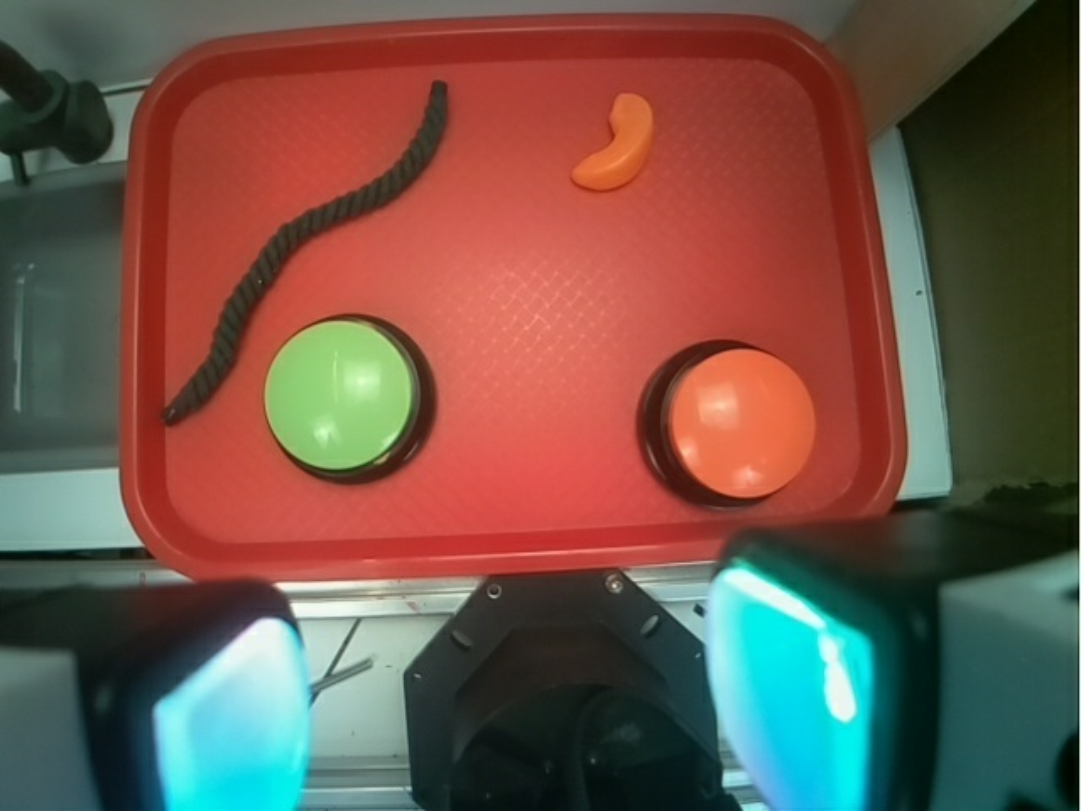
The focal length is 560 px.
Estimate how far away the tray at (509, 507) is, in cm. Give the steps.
Physical size: about 42.3 cm
Edge pixels: (123, 311), (886, 279)
Size in the image = sqrt((886 - 123)^2 + (311 - 279)^2) = 764 px
Distance from the camera = focal length * physical size / size in the image = 560 * 42.3 / 764 = 31.0 cm
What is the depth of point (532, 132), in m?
0.311
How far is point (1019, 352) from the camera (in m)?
0.275
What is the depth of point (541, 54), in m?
0.312
